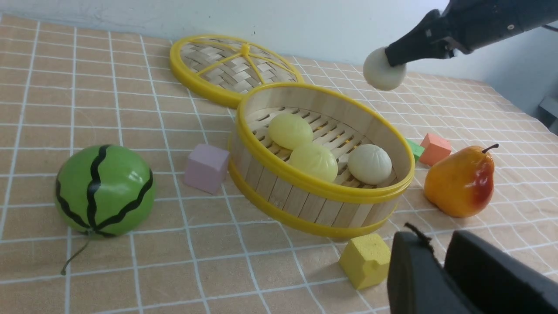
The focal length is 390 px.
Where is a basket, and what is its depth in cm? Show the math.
Location: (341, 208)
Opposite edges: (236, 120), (397, 201)
Size in the image = √((397 − 236)² + (201 − 120)²) = 180 px
Actual size ≈ 19.3 cm
Distance from the camera = focal length × actual size / size in the image = 390 × 19.3 / 180 = 41.8 cm
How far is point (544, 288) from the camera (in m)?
0.088
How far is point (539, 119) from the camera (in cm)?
118.5
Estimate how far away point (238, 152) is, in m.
0.427
